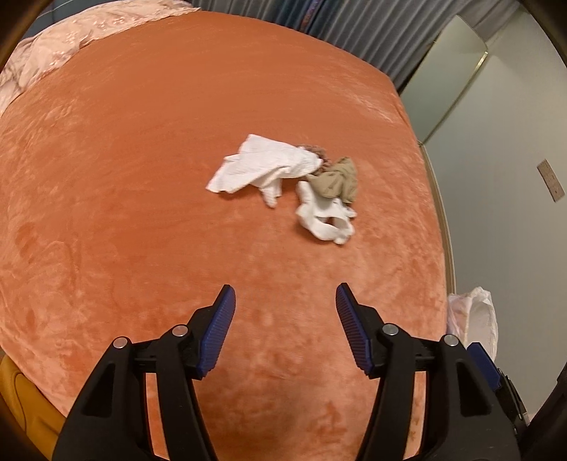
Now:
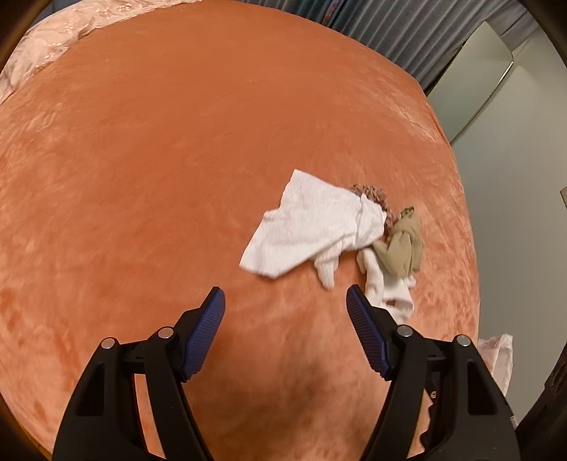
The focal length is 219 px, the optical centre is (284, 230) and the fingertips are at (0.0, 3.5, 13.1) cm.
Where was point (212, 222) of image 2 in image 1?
[189, 166]
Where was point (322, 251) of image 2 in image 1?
[264, 176]
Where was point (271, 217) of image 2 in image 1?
[230, 159]
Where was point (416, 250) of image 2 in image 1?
[347, 183]
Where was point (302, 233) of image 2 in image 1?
[250, 166]
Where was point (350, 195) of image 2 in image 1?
[289, 145]
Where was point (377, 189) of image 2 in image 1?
[318, 147]
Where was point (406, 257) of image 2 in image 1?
[332, 182]
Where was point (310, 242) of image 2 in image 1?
[255, 171]
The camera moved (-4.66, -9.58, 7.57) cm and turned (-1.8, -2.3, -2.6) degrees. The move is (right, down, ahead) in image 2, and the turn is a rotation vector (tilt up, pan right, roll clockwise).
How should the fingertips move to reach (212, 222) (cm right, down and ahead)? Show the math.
Match in image 1: (189, 166)
Lens distortion: too large to triangulate
Depth ≈ 19.7 cm
Right of the camera ≈ -6.7 cm
Down from the camera ≈ -0.7 cm
Offset = (right, down, depth) - fingertips = (-6.7, -0.7, 19.7) - (0.0, 3.5, 13.1) = (-6.7, -4.2, 6.6) cm
Would closing now pinch that exact spot? no
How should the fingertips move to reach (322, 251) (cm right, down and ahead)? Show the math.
Match in image 1: (264, 176)
Lens distortion: small
Without the rotation = (264, 176) rotated by (1.8, 2.3, 2.6) degrees = (275, 168)
Disparity in y = 168 - 251 = -83 px
Pixels from centre = 168 - 230 = -62 px
Depth = (focal length × move down - pixels from centre × move ahead) / disparity = (219 × (-9.58) - (-62) × 7.57) / (-83) = (-2098.02 - (-469.34)) / (-83) = -1628.68 / (-83) = 19.6 cm
Right of the camera = (x - centre x) × depth / focal length = (322 - 284) × 19.6 / 219 = 3.4 cm
Down from the camera = (y - centre y) × depth / focal length = (251 - 230) × 19.6 / 219 = 1.9 cm
Offset = (right, down, depth) - fingertips = (3.4, 1.9, 19.6) - (0.0, 3.5, 13.1) = (3.4, -1.6, 6.5) cm
Would closing now pinch that exact spot? no
